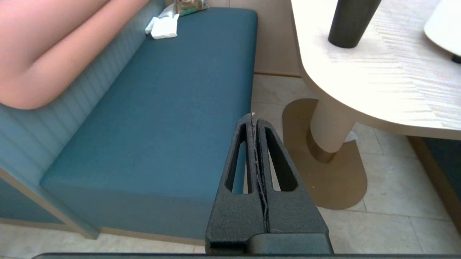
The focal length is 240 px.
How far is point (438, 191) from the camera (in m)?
1.05
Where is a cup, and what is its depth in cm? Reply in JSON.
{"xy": [351, 22], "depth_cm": 44.1}
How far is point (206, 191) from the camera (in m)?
0.56
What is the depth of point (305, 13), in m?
0.60
